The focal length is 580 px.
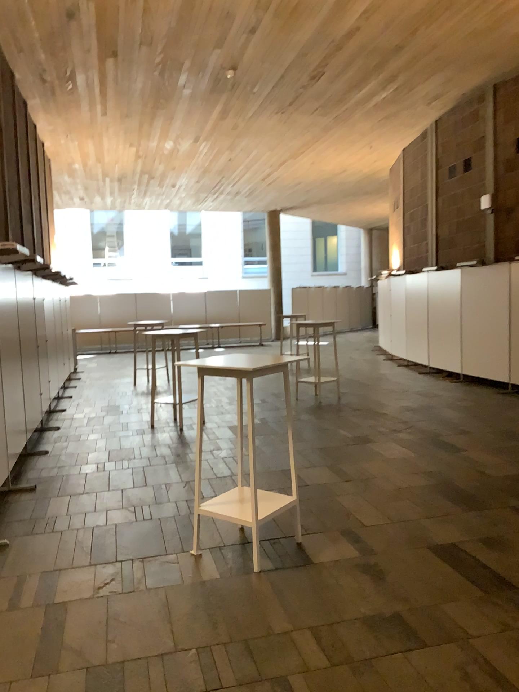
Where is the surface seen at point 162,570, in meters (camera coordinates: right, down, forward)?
(-0.55, 1.32, 3.29)

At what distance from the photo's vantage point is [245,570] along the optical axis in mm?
3240

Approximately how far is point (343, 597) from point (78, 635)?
130 centimetres

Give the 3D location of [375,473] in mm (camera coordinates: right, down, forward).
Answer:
(979, 1124, 4805)

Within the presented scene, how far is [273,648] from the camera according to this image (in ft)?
8.34

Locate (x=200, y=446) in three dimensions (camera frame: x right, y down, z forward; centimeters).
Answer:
(-36, 67, 356)

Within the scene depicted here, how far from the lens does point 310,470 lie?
4.98 meters

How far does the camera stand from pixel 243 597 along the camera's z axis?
2961mm

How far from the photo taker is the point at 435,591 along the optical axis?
2.95 meters

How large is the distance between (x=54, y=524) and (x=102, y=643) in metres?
1.56

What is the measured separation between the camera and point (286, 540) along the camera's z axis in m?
3.61

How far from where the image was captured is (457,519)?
3859 millimetres

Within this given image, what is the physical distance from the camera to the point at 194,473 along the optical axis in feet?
11.4

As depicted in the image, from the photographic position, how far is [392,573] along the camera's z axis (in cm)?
316
